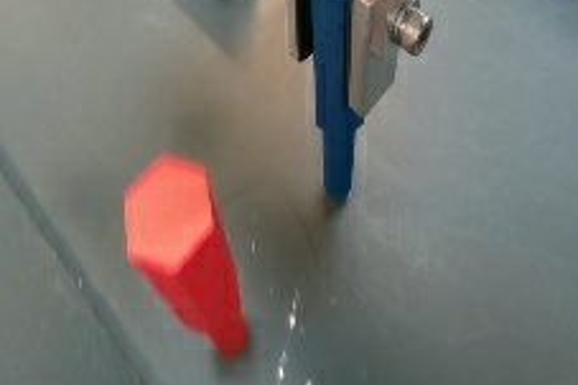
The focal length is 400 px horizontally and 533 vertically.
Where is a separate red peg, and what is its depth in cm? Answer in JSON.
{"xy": [174, 233], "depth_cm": 9.3}
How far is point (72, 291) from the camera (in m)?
0.171
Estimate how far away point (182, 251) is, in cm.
9.1
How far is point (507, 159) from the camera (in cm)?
22.2
